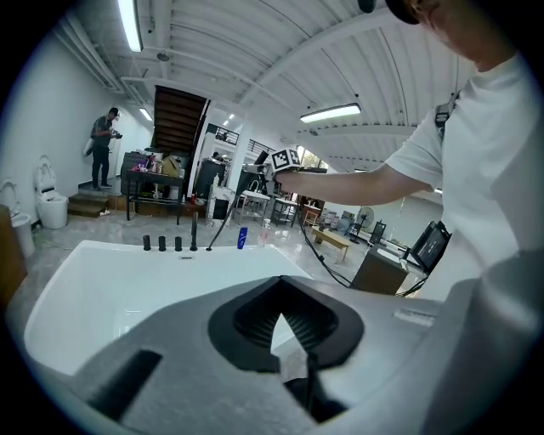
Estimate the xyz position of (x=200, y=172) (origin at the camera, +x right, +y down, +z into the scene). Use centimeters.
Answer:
(-181.4, -102.1, 274.4)

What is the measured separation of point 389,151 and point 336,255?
3.048 meters

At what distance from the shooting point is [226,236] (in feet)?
7.621

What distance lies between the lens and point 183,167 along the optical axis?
2.920 m

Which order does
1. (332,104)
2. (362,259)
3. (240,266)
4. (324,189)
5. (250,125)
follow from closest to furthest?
1. (324,189)
2. (240,266)
3. (332,104)
4. (250,125)
5. (362,259)

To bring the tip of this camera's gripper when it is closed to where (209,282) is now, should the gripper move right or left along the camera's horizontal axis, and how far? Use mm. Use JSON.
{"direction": "left", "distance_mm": 366}

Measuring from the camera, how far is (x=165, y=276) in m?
0.515

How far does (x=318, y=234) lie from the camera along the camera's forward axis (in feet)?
9.544

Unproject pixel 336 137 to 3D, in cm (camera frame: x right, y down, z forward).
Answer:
(163.5, -210.9, 300.9)

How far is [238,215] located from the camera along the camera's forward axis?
3.424 m

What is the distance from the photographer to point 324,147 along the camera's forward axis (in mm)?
3885

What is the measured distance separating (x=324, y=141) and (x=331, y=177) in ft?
13.223

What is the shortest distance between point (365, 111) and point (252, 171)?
2.664 meters

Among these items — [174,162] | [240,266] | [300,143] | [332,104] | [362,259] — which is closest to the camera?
[240,266]

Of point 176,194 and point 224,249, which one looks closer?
point 224,249

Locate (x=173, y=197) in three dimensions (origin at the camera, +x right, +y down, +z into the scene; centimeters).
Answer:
(-225.7, -37.8, 240.1)

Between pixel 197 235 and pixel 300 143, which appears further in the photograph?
pixel 300 143

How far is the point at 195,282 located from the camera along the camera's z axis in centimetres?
57.0

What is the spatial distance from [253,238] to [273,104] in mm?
3020

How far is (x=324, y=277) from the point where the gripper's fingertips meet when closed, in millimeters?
2217

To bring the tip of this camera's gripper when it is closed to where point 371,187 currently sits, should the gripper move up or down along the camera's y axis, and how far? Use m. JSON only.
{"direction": "up", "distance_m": 0.127}

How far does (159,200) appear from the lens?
1971mm

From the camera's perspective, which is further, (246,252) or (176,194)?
(176,194)

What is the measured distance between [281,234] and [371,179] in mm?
3086

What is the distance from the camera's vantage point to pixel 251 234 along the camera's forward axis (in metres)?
2.770

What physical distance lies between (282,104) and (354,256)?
4175 mm

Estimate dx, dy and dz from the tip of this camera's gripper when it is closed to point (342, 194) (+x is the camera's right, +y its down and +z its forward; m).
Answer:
(0.184, -0.110, 0.233)
